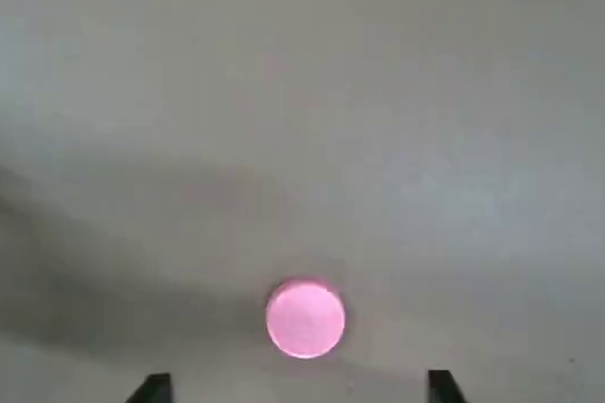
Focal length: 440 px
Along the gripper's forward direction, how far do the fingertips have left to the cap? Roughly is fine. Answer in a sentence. Projected onto the approach axis, the distance from the fingertips to the cap comes to 74 mm.
